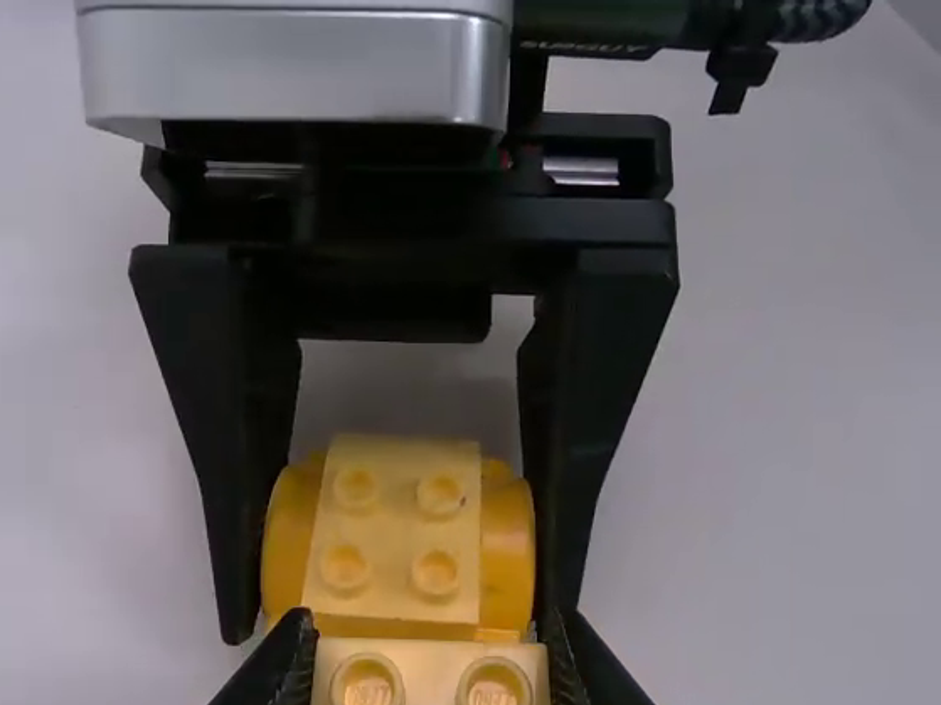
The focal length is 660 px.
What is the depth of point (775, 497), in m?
0.174
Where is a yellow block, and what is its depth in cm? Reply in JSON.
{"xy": [399, 537], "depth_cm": 11.1}
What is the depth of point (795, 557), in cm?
16.4
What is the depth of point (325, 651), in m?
0.090
